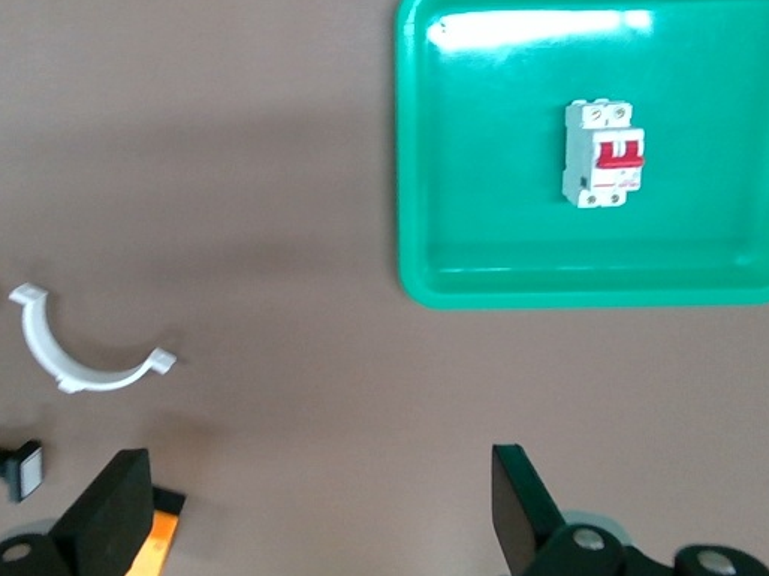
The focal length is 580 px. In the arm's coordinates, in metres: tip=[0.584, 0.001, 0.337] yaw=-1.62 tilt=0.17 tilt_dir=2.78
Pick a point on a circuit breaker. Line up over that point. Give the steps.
Circuit breaker: at (603, 142)
Where the gripper would land: (363, 205)
Error right in the image ≈ 0.172 m
Error up in the image ≈ 0.058 m
Image right, in the arm's axes = (cos(yaw), sin(yaw)) = (cos(-1.62), sin(-1.62)) = (-0.049, -0.999)
Image up, in the arm's axes = (-sin(yaw), cos(yaw)) = (0.999, -0.049)
Move = error right × image right + error up × image up = 0.172 × (-0.049, -0.999) + 0.058 × (0.999, -0.049) = (0.050, -0.175) m
Goal = tip + move = (0.584, 0.001) + (0.050, -0.175) = (0.634, -0.174) m
Length of the move = √(0.050² + (-0.175)²) = 0.182 m
Lined up to begin with (within 0.02 m)? 0.182 ≥ 0.02, so no
